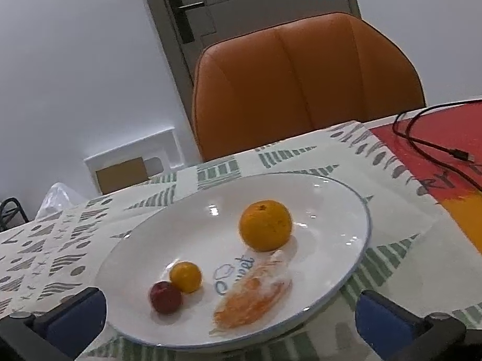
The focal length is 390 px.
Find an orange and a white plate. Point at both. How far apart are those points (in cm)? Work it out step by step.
Orange: pixel (265, 226), depth ≈ 30.2 cm
White plate: pixel (332, 224), depth ≈ 28.9 cm
Gap in the image plane ≈ 5.0 cm
Depth gap = 30.2 - 28.9 = 1.3 cm
Total distance = sqrt(gap in the image plane^2 + depth gap^2) = sqrt(5.0^2 + 1.3^2) = 5.2 cm
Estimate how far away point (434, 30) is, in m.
1.04
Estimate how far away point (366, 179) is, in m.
0.37
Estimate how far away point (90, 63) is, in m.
1.63
